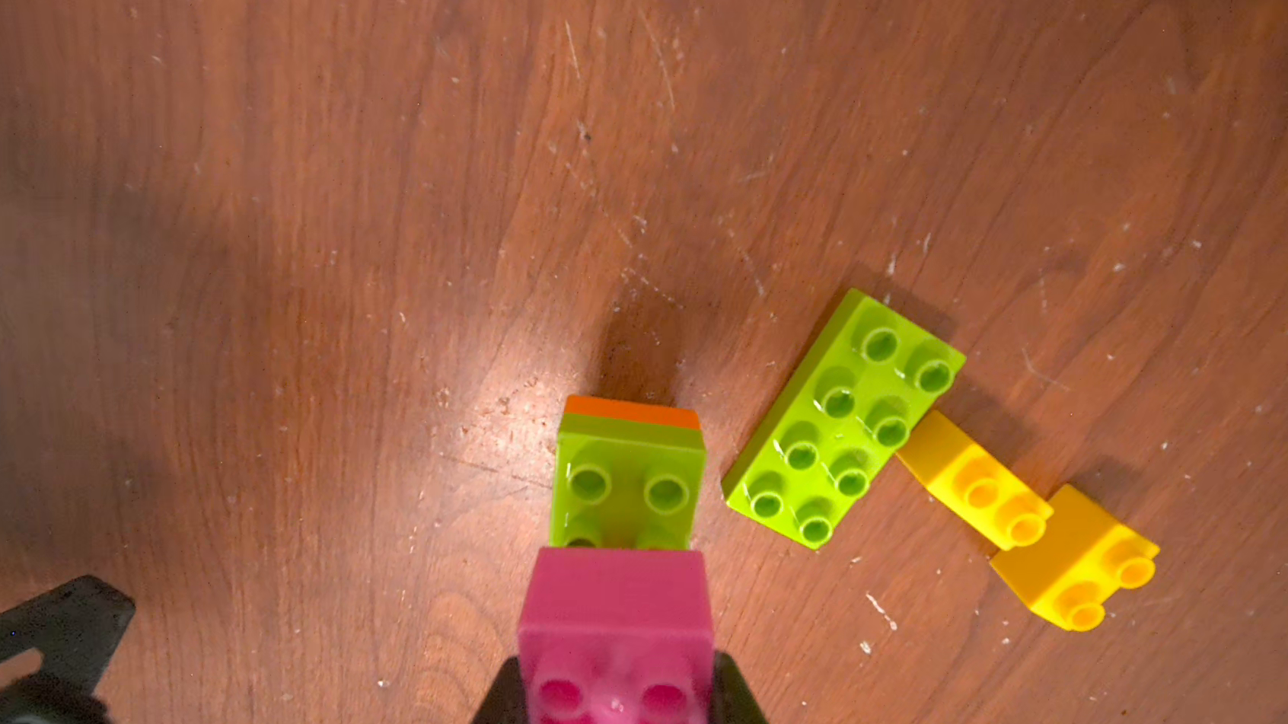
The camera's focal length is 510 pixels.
Measured across, the green brick @ (875,371) comes to 3.4 centimeters.
At its longest, the green brick @ (875,371) measures roughly 6.3 centimeters.
Straight-line distance, the pink brick @ (616,641) to the green brick @ (875,371): 9.2 centimeters.
